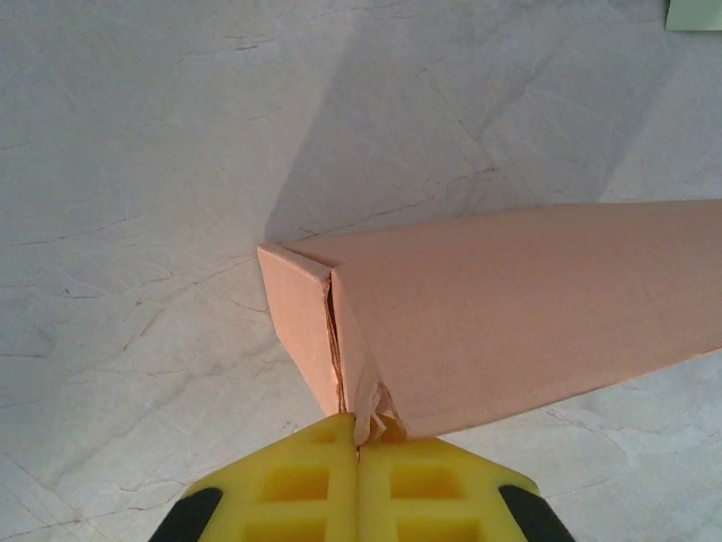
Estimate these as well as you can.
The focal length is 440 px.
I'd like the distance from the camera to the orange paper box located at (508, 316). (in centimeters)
10.1 cm, roughly.
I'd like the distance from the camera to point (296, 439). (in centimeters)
7.8 cm, roughly.
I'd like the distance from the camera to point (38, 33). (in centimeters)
15.5 cm, roughly.
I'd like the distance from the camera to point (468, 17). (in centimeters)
20.8 cm, roughly.
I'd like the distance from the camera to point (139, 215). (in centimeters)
17.0 cm, roughly.
